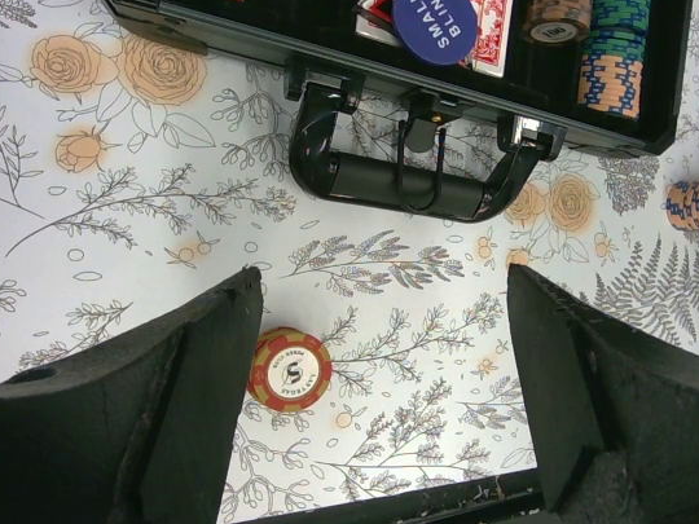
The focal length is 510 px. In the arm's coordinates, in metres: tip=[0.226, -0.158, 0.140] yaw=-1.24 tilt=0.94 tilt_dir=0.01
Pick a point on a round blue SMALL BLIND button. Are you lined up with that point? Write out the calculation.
Round blue SMALL BLIND button: pixel (435, 17)
Going straight down, the gripper lands at: (286, 255)
Offset right in the picture ≈ 0.066 m
Offset up in the picture ≈ 0.120 m
Picture right, in the arm's axes = (cos(yaw), sin(yaw)) = (cos(-1.24), sin(-1.24)) = (0.325, -0.946)
Picture up, in the arm's axes = (-sin(yaw), cos(yaw)) = (0.946, 0.325)
Move = offset right × picture right + offset up × picture up = 0.066 × (0.325, -0.946) + 0.120 × (0.946, 0.325) = (0.135, -0.023) m
New position = tip + move = (0.226, -0.158) + (0.135, -0.023) = (0.361, -0.181) m
Length of the move = √(0.135² + (-0.023)²) = 0.137 m
Lined up (within 0.02 m)? 0.137 ≥ 0.02, so no
